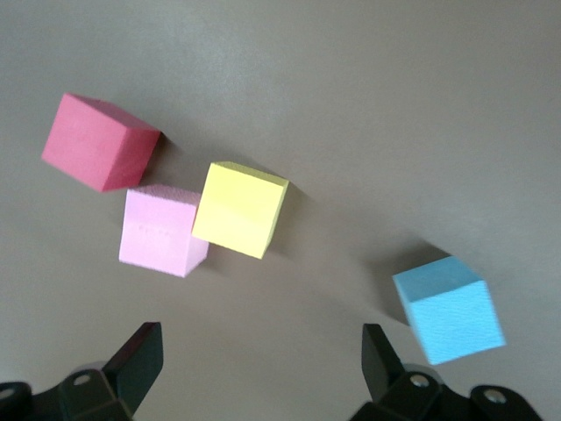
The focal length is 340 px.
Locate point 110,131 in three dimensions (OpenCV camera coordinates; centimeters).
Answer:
(-13.8, -6.7, 27.1)

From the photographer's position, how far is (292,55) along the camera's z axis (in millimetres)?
302

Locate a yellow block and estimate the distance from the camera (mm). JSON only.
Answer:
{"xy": [241, 210], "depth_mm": 271}

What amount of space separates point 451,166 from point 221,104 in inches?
8.61

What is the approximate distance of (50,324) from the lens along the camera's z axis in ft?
1.243

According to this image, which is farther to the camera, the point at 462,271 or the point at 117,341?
the point at 117,341

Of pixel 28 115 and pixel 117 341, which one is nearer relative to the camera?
pixel 28 115

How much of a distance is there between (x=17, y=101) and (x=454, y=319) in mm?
451

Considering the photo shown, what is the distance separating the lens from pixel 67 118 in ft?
0.894

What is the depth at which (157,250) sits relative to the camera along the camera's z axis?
285 mm

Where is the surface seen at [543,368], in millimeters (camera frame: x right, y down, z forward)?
(257, 153, 334)

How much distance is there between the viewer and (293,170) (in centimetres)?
32.1

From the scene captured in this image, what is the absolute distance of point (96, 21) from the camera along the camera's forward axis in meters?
0.313

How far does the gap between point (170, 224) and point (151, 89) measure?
0.135 meters

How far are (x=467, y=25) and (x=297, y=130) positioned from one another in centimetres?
16.7

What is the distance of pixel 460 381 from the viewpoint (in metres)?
0.345

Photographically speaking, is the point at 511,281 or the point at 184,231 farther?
the point at 511,281

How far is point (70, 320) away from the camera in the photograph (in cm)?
37.5
